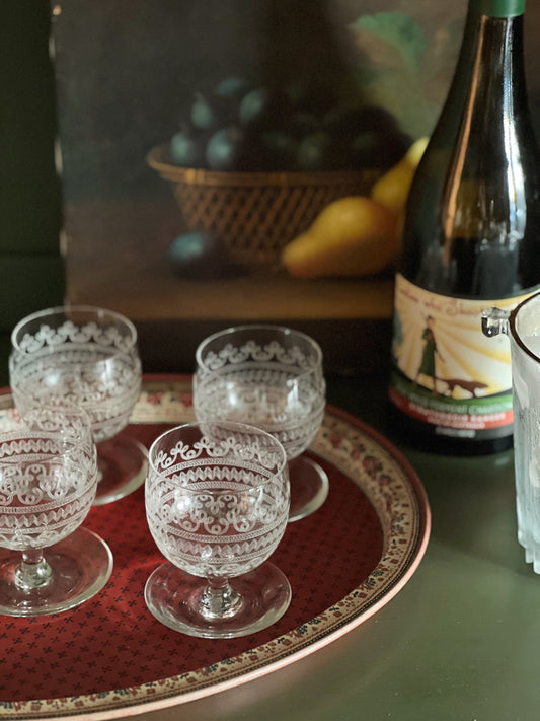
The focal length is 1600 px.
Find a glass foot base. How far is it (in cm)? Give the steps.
Position in the image: (189, 596)
Opposite edges: (146, 601), (290, 601)
Span in pixels = 290 - 146 = 144 px
Actual span: about 5.4 cm
Distance = focal length * actual span / span in pixels = 1600 * 5.4 / 144 = 60.0 cm
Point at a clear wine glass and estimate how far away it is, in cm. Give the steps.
Position in the image: (218, 529)
Opposite edges: (216, 424), (218, 637)
Span in pixels = sqrt((218 - 216)^2 + (637 - 424)^2) = 213 px
Actual span: about 7.9 cm
Distance = focal length * actual span / span in pixels = 1600 * 7.9 / 213 = 59.3 cm
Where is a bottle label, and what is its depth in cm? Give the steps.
Position in the image: (450, 363)
Opposite edges: (399, 274), (486, 438)
Span in pixels = sqrt((486 - 399)^2 + (438 - 274)^2) = 186 px
Actual span: about 7.6 cm
Distance = focal length * actual span / span in pixels = 1600 * 7.6 / 186 = 65.4 cm
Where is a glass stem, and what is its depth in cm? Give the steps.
Position in the image: (32, 571)
Opposite edges: (26, 590), (39, 549)
Span in pixels = sqrt((39 - 26)^2 + (590 - 549)^2) = 43 px
Actual span: about 1.6 cm
Distance = focal length * actual span / span in pixels = 1600 * 1.6 / 43 = 59.5 cm
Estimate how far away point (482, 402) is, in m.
0.66
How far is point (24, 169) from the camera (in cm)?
73.0
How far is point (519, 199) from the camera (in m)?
0.65
